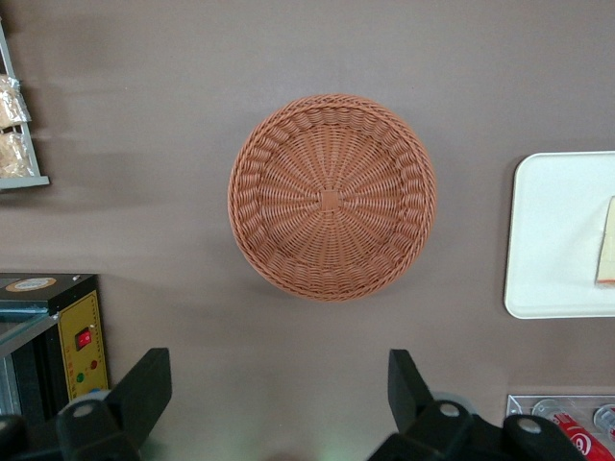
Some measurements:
### Is the round reddish-brown woven basket @ column 332, row 187 more than 0.2 meters in width?
A: No
B: Yes
B

### Range to the round reddish-brown woven basket @ column 332, row 187?
A: 1.070 meters
B: 0.564 meters
B

